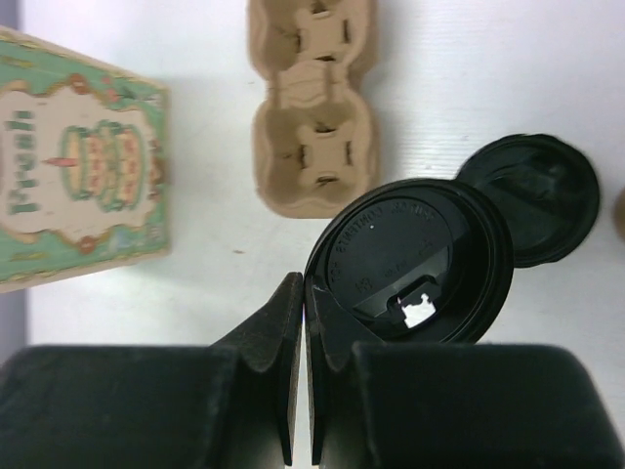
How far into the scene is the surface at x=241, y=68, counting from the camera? That's 413 mm.
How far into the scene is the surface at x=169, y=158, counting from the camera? That's 465 mm.
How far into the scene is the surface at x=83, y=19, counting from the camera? That's 500 mm.
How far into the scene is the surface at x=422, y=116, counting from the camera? That's 344 mm.
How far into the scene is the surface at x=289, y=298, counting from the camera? That's 113 mm.
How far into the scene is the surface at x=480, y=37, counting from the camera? That's 319 mm.
